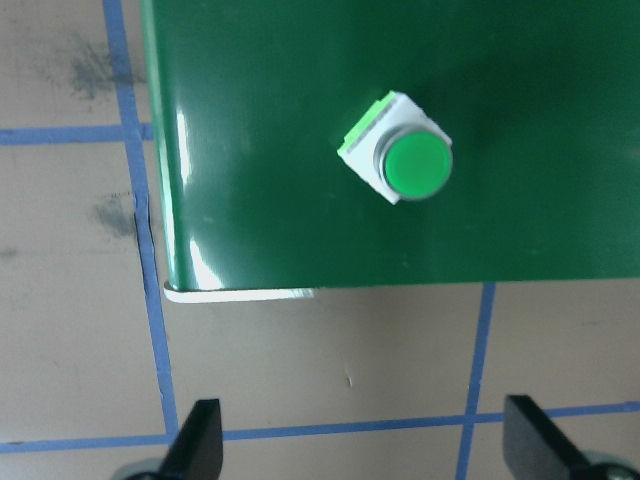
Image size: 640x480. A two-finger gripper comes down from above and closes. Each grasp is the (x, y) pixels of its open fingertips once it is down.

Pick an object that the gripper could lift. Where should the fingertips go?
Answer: [[325, 120], [453, 167]]

